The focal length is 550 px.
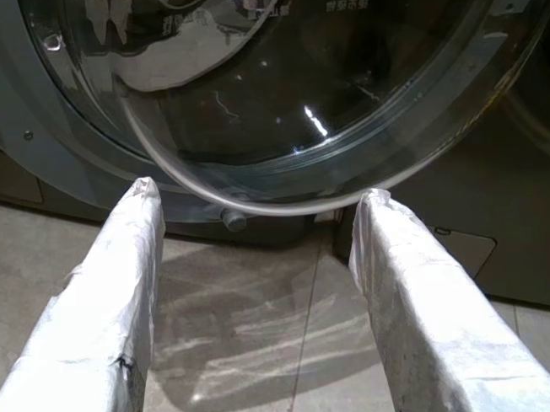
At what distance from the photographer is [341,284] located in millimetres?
941

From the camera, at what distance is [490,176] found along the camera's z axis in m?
0.77

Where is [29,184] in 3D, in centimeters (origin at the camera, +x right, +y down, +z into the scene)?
(-41.4, -3.8, 88.7)

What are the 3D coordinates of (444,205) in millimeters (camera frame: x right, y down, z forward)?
(239, 0, 819)

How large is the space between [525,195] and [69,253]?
70.7 centimetres

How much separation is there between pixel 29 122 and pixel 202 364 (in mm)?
500

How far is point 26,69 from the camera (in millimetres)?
387

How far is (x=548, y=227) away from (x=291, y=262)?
1.276 ft

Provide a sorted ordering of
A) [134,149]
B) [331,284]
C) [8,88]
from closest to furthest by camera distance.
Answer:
[8,88] → [134,149] → [331,284]

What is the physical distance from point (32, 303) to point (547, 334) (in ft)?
2.72

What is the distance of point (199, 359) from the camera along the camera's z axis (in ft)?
2.67

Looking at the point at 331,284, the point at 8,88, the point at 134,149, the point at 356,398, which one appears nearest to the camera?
the point at 8,88

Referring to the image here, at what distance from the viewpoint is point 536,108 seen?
0.72m

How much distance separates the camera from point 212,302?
0.89 meters

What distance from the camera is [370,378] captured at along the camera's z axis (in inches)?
32.46

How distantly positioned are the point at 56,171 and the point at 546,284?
76.4cm

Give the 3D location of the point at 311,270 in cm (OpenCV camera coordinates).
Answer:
(6.0, 11.1, 95.7)

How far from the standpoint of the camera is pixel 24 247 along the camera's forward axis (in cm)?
90.9

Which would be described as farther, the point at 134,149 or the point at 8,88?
the point at 134,149

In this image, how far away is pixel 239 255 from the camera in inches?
37.75

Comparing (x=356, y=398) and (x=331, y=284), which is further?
(x=331, y=284)

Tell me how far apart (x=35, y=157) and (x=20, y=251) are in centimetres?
52.9
